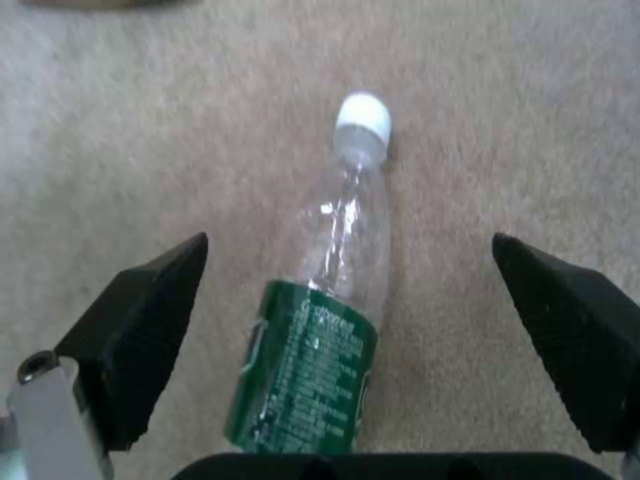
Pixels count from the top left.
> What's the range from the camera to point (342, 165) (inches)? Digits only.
7.3
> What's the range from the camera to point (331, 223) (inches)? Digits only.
6.9
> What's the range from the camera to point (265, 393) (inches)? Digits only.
5.4
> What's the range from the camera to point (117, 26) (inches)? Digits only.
11.4
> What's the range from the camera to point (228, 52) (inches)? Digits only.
10.3
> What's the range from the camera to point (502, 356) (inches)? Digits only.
6.9
